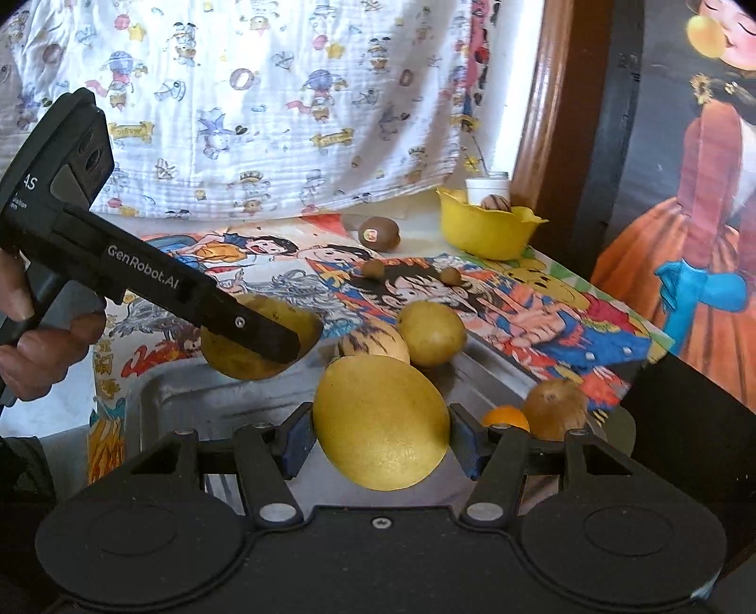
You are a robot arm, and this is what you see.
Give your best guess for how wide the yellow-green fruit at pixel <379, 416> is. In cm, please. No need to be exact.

5 centimeters

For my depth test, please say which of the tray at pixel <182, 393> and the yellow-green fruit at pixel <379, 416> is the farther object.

The tray

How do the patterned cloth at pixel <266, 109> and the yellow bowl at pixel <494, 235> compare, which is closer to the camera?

The patterned cloth

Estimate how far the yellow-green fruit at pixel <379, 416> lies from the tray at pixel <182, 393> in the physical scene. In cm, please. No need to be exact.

17 centimeters

